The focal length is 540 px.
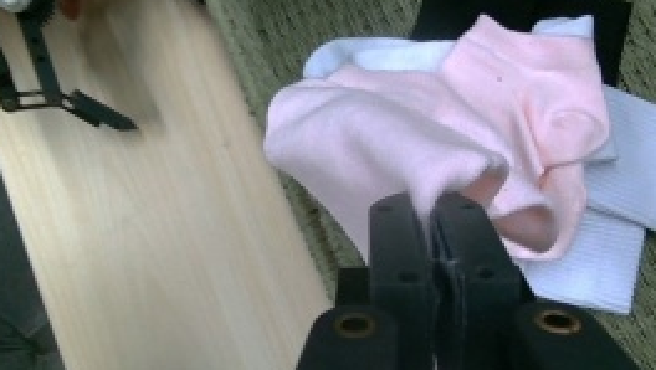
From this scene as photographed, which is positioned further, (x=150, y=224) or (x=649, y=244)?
(x=150, y=224)

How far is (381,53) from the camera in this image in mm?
293

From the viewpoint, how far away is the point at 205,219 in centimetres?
34.7

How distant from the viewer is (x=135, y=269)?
1.152 ft

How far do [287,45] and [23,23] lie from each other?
0.146 metres

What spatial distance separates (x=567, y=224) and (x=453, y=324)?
0.205 metres

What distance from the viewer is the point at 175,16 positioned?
0.374 m

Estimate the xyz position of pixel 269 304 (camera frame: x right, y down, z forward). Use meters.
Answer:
(-0.035, 0.073, 0.330)

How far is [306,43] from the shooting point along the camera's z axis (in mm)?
346

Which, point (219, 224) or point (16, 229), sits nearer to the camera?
point (219, 224)

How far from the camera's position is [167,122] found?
363 mm

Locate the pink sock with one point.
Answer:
(495,120)

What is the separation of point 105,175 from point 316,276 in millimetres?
156

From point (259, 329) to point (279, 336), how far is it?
0.043ft

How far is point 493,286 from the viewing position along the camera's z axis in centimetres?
7.5

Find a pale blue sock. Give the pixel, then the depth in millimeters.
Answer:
[644,157], 283 millimeters

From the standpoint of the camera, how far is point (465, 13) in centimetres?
31.8

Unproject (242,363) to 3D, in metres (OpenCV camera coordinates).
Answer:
(-0.051, 0.108, 0.327)

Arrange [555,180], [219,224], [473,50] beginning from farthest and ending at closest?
[219,224] > [473,50] > [555,180]
